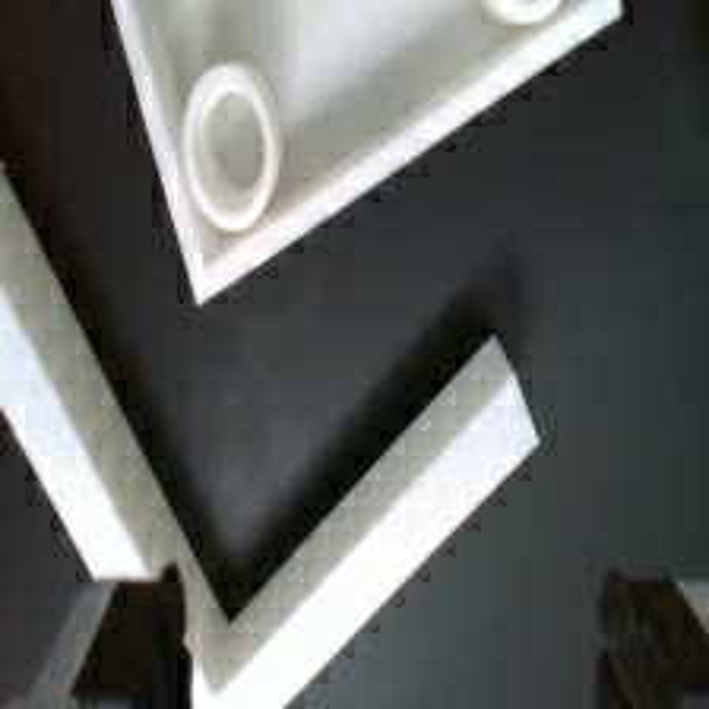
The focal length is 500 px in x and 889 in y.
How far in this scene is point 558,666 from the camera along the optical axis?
257 mm

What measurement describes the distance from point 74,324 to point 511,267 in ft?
0.610

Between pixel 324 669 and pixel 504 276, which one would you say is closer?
pixel 504 276

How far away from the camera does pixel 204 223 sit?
187mm

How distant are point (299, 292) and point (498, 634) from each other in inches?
5.50

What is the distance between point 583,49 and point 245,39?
5.40 inches

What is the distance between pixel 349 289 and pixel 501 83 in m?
0.079

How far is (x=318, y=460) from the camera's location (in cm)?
23.2

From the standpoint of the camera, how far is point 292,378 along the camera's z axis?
0.225m

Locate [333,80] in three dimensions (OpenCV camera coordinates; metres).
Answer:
(-0.010, -0.061, 0.202)

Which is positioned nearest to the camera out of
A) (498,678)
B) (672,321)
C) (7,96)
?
(7,96)

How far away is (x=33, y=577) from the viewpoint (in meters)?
0.238

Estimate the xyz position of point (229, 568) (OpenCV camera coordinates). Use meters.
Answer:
(-0.063, 0.059, 0.241)

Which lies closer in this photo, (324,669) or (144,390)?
(144,390)

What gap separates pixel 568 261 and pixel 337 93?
10.9 centimetres

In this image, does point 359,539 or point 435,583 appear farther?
point 435,583

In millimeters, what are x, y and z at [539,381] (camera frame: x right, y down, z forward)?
(83, 8, 230)

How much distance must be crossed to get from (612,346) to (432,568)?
0.102 metres

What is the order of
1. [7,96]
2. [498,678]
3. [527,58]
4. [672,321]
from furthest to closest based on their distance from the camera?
[498,678] → [672,321] → [7,96] → [527,58]

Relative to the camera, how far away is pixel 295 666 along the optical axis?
22.0cm

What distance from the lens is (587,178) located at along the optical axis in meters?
0.215

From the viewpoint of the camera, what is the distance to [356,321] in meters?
0.221

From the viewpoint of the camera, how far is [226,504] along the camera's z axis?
23.5cm
